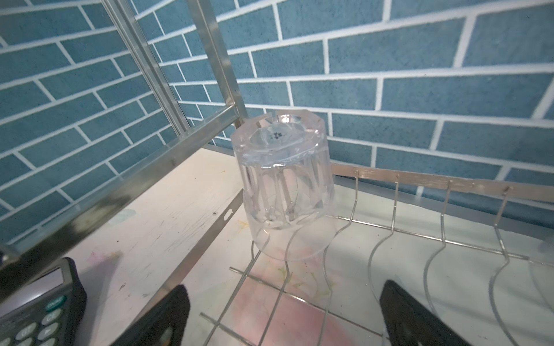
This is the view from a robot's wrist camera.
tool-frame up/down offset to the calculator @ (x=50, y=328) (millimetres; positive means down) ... 121
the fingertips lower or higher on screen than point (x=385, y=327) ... higher
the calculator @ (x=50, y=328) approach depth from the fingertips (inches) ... 2.1
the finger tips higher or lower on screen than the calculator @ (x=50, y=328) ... higher
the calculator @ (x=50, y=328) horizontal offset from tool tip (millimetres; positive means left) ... 229
